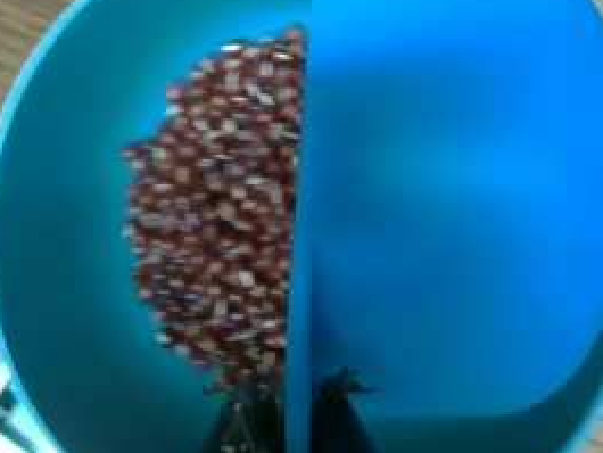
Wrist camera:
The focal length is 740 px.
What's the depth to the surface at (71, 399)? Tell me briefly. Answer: Around 20.4 centimeters.
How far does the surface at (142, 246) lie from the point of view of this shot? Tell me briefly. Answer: Depth: 23.8 centimeters.
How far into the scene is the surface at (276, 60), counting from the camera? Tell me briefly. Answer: Roughly 23.2 centimeters.
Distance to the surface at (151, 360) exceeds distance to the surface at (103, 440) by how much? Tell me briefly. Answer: It's 3.1 centimeters farther away.
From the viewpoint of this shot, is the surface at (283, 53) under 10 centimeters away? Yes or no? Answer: No
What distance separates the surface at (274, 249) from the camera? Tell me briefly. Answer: Depth: 22.7 centimeters.
